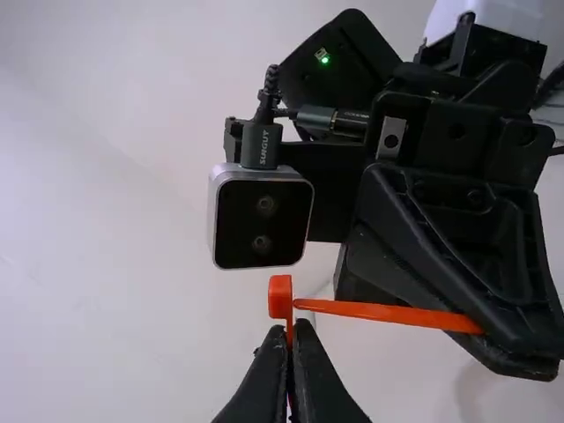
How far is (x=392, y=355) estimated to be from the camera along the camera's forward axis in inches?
24.85

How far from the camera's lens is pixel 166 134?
89.2 cm

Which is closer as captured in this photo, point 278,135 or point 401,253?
point 401,253

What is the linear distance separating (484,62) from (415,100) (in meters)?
0.108

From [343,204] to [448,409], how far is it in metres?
0.465

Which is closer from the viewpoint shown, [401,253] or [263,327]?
[401,253]

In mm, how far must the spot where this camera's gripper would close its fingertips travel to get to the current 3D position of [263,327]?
726

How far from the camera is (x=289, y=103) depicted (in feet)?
0.718

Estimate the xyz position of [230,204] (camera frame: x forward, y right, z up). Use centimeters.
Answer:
(13.5, -2.3, 0.4)

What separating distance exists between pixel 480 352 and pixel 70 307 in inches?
23.54

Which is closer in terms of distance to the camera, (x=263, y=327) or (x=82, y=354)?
(x=82, y=354)

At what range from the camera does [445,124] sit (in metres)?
0.136

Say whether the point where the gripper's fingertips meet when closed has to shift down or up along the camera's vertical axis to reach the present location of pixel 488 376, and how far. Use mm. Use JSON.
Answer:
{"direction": "down", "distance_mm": 180}

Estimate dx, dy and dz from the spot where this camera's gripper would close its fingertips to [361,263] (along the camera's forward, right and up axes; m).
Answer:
(0.041, 0.028, 0.015)

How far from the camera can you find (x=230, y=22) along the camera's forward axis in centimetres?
79.3

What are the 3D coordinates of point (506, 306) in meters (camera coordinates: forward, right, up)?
(0.083, 0.052, -0.022)

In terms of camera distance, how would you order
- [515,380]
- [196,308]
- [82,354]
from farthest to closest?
[196,308], [82,354], [515,380]

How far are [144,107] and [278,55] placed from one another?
1.180 ft

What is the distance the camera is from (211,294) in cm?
74.6

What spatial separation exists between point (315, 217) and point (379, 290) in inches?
1.74

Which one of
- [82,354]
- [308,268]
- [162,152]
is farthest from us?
[308,268]

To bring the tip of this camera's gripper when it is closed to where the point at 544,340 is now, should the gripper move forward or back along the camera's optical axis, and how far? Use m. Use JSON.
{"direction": "back", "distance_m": 0.021}

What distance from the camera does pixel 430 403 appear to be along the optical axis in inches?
19.90

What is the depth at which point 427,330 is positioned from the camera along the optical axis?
1.983 ft

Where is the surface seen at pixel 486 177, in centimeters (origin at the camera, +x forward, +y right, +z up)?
(13.3, 7.7, 1.5)

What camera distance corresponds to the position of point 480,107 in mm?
136

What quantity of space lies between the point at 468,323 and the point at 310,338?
0.040 metres
